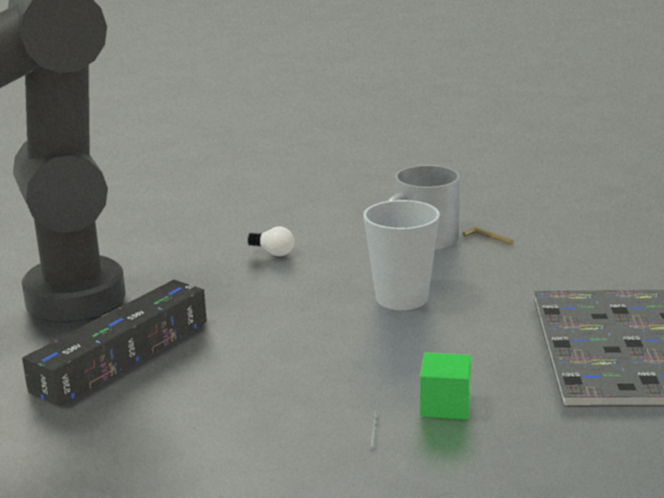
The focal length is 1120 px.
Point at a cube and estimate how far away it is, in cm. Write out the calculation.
Position in the image: (445, 386)
Opposite edges: (444, 417), (446, 353)
Size in the image = sqrt((446 - 444)**2 + (417 - 353)**2) = 64 px
Actual size ~ 5.8 cm
Depth = focal length * actual size / size in the image = 1120 * 5.8 / 64 = 101.5 cm
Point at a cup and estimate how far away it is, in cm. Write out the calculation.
Position in the image: (401, 251)
Opposite edges: (401, 200), (401, 310)
Size in the image = 310 - 200 = 110 px
Actual size ~ 12.1 cm
Depth = focal length * actual size / size in the image = 1120 * 12.1 / 110 = 123.2 cm
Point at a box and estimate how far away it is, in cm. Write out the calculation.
Position in the image: (113, 342)
Opposite edges: (26, 388), (204, 297)
Size in the image = sqrt((204 - 26)**2 + (388 - 297)**2) = 200 px
Actual size ~ 21.1 cm
Depth = focal length * actual size / size in the image = 1120 * 21.1 / 200 = 118.2 cm
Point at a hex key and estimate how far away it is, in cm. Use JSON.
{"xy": [487, 234], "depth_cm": 138.7}
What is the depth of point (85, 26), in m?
1.11
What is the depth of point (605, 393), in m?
1.03
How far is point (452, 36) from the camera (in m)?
2.34
